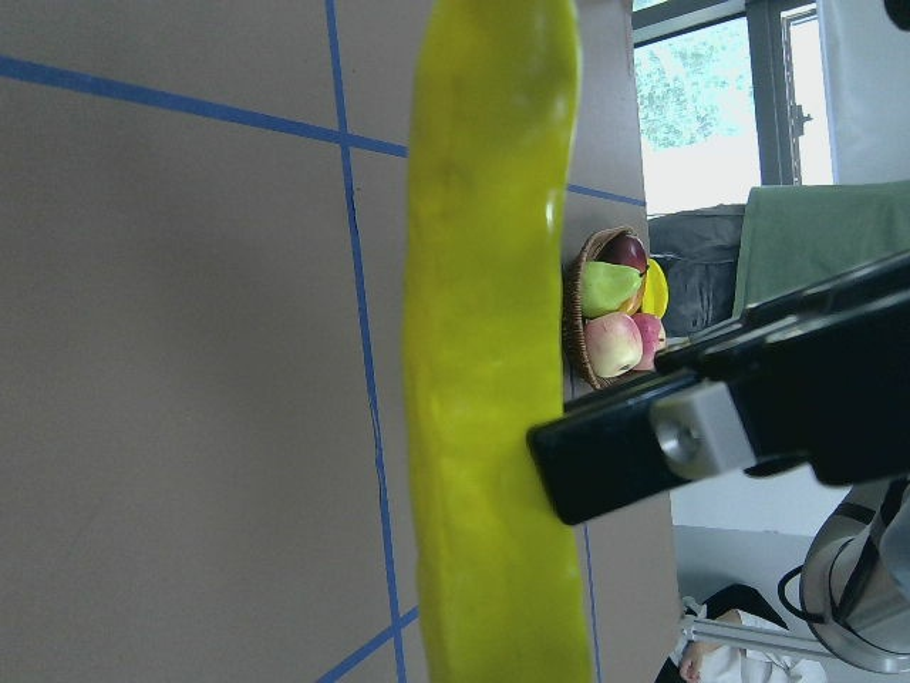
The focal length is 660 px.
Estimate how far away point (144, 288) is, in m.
0.373
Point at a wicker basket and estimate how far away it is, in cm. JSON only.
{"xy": [573, 320], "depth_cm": 82.3}
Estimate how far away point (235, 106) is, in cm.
43.4
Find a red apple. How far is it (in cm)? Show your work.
Pixel: (612, 335)
Endpoints: (589, 352), (640, 335)
Apparent size = sqrt((640 - 589)^2 + (352 - 335)^2) = 54 px
Physical size: about 6.9 cm
Depth = focal length * physical size / apparent size = 660 * 6.9 / 54 = 84.3 cm
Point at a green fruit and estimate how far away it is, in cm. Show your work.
Pixel: (607, 283)
Endpoints: (611, 263), (611, 310)
Apparent size = 310 - 263 = 47 px
Physical size: about 5.9 cm
Depth = focal length * physical size / apparent size = 660 * 5.9 / 47 = 82.9 cm
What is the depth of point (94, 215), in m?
0.352
